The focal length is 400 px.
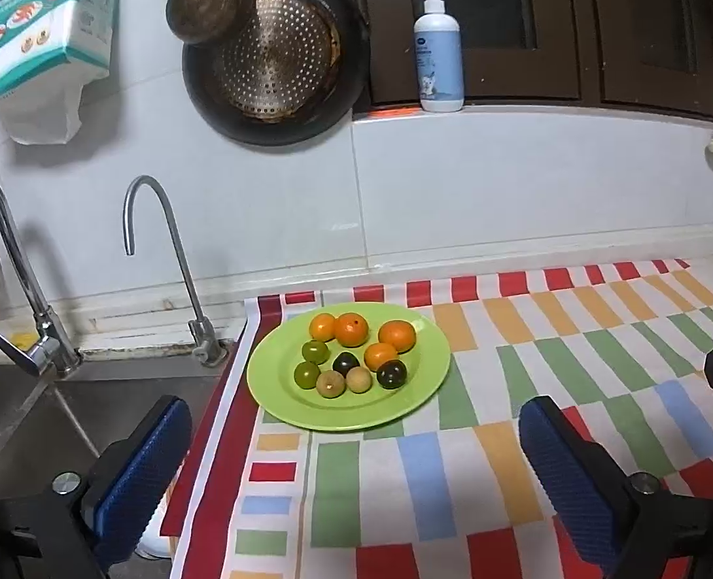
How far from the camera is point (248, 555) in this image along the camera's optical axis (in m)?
0.243

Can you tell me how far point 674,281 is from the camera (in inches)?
19.47

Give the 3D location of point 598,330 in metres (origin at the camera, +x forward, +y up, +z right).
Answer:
(0.430, -0.051, 0.297)

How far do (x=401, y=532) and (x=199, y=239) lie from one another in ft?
1.467

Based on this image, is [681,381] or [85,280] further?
[85,280]

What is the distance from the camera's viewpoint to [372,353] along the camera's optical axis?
40.9cm

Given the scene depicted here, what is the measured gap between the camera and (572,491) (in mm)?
74

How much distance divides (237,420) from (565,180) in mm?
525

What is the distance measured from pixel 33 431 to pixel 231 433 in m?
0.326

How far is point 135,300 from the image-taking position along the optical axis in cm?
55.9

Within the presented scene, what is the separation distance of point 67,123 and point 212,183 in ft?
0.731

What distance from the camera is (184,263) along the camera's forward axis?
0.442 m

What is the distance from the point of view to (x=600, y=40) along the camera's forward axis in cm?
46.2

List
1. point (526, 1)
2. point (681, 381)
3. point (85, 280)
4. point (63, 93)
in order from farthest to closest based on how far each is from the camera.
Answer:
point (85, 280)
point (526, 1)
point (63, 93)
point (681, 381)

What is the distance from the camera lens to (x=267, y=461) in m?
0.328

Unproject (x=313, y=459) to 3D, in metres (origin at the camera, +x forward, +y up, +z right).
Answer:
(0.328, -0.148, -0.037)

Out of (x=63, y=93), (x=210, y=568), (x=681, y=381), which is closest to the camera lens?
(x=210, y=568)

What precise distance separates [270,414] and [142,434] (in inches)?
12.30

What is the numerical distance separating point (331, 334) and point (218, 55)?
1.159ft

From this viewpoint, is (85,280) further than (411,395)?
Yes

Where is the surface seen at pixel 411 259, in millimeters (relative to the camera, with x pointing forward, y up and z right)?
(554, 42, 77)

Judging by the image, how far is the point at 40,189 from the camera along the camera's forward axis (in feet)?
1.547
